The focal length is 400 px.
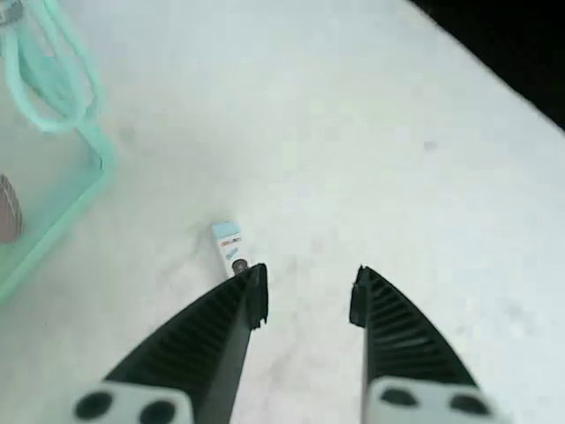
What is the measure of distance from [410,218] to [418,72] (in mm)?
132

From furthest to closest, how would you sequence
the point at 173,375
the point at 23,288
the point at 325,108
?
the point at 325,108
the point at 23,288
the point at 173,375

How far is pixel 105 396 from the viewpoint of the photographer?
0.239ft

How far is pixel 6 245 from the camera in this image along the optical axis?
22.7 centimetres

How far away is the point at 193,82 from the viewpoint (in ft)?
0.938

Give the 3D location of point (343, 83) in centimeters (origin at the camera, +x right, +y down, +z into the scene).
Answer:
(4.1, -10.2, 31.6)

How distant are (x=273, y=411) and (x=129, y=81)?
0.765 feet

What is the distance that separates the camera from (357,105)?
12.31 inches

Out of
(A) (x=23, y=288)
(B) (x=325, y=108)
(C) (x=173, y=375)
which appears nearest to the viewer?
(C) (x=173, y=375)

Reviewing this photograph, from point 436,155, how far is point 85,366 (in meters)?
0.278

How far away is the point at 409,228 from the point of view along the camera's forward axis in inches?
11.40

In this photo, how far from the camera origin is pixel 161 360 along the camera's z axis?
0.283ft

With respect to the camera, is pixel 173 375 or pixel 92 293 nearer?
pixel 173 375

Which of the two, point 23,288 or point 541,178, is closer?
point 23,288

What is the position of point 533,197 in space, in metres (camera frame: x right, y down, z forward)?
(0.196, -0.012, 0.324)

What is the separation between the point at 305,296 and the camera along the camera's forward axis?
0.258 m

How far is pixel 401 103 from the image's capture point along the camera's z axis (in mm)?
323

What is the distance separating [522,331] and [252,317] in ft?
0.810

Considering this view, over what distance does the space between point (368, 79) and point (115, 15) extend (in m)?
0.196

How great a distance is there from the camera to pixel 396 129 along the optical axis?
314mm

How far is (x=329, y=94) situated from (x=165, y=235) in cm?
16.3

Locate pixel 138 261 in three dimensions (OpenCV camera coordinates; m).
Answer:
(-0.092, 0.030, 0.240)

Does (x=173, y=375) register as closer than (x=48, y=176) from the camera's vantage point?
Yes
